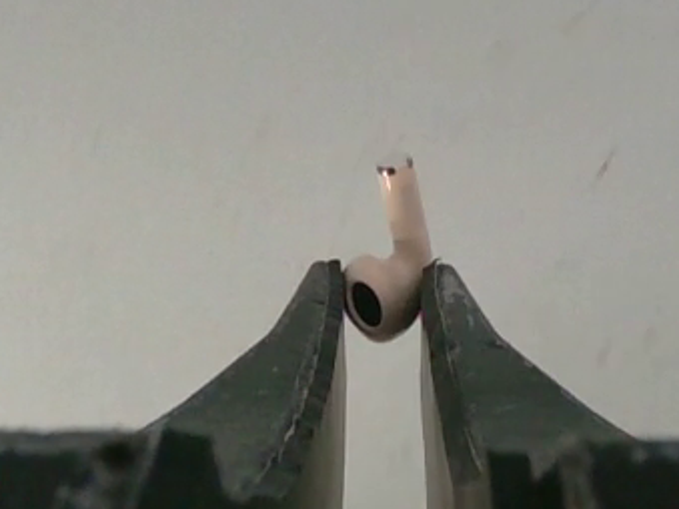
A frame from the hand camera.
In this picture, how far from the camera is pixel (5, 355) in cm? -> It's roughly 27.7 cm from the lens.
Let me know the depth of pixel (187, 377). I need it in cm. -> 26.5 cm from the camera.
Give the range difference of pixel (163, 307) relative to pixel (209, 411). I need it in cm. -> 16.9 cm more distance.
